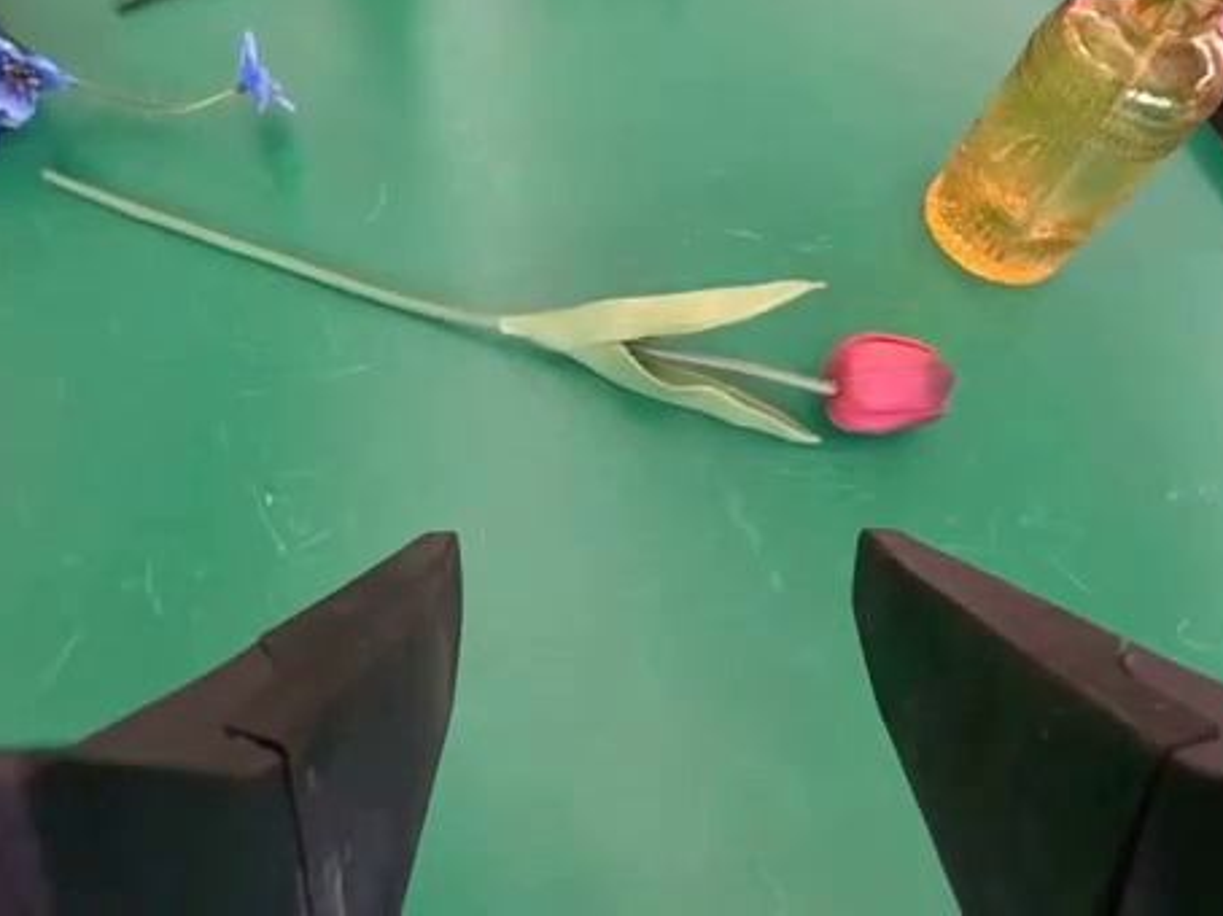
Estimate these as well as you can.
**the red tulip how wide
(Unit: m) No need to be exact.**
0.04

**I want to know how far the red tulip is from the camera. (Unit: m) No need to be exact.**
0.30

